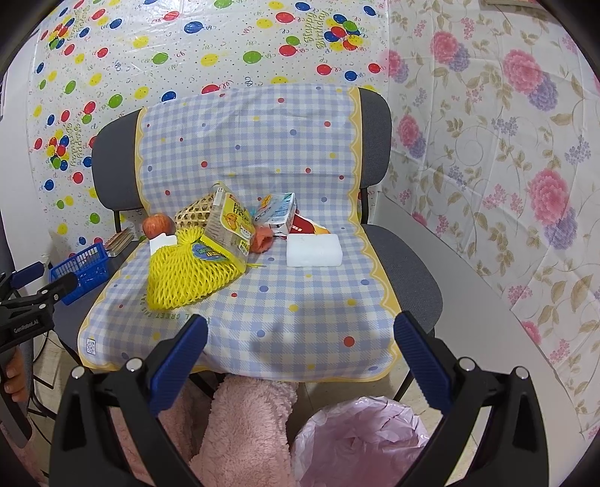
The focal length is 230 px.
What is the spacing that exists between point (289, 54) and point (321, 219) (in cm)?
51.1

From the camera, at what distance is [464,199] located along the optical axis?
47.7cm

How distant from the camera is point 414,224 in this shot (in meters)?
0.705

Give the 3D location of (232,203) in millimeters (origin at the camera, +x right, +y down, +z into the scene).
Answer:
(-125, -93, 416)

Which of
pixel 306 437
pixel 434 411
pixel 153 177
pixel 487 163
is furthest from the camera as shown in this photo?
pixel 434 411

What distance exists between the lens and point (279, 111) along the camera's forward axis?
18.36 inches

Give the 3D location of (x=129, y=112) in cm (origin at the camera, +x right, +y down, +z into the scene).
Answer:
(-49.4, -41.0, 44.3)

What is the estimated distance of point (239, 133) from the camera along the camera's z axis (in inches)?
18.63

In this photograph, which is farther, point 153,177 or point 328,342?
point 153,177

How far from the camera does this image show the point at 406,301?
34.0 cm

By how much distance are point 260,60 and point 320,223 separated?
0.509 metres

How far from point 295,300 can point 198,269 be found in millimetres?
158

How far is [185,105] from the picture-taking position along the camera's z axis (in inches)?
16.90

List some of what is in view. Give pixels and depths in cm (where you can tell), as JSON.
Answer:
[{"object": "yellow foam net", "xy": [188, 274]}, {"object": "yellow snack wrapper", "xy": [229, 229], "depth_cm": 36.1}, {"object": "white sponge block", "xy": [313, 251], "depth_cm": 41.6}, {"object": "red packet", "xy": [306, 227], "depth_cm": 51.4}, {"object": "small drink carton", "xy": [279, 215], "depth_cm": 49.1}, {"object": "pink bag", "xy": [360, 442], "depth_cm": 41.8}]

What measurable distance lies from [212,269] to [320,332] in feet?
0.615

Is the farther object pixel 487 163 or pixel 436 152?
pixel 436 152

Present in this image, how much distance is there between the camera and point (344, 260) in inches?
17.36

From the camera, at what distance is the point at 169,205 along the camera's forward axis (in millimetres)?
533
